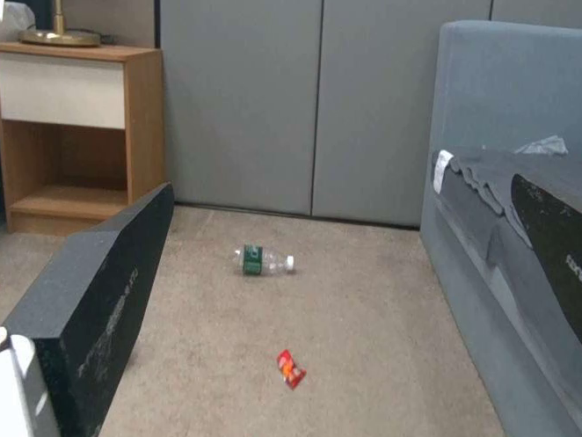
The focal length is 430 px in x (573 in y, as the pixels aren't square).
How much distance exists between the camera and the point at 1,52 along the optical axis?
1.054 metres

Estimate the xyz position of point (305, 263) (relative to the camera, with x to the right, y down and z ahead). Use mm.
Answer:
(46, 94, 1224)

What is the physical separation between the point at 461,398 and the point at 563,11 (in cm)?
96.5

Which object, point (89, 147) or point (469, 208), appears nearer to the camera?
point (469, 208)

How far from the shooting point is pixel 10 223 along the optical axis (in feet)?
4.479

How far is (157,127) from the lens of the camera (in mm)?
1343

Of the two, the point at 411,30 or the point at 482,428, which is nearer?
the point at 482,428

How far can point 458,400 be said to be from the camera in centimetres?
82.7

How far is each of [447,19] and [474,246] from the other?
681 mm

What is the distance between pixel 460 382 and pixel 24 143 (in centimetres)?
135.9

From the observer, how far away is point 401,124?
136.4cm

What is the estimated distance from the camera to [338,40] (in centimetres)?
129.6

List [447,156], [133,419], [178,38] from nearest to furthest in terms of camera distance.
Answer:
[133,419]
[447,156]
[178,38]

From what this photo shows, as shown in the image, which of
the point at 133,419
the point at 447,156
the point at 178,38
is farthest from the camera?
the point at 178,38

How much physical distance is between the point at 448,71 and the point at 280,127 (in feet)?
1.771

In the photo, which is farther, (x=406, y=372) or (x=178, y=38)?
(x=178, y=38)

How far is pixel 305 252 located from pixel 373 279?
0.694 ft

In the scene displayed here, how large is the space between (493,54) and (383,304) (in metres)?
0.608

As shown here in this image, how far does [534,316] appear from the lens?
0.581 metres

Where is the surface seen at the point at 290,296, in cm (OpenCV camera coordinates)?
(0.3, 14.5, 108.3)

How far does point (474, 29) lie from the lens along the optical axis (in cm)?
114.3

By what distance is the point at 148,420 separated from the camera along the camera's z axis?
0.735m

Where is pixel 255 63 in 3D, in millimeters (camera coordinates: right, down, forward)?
(-108, -370, 1339)
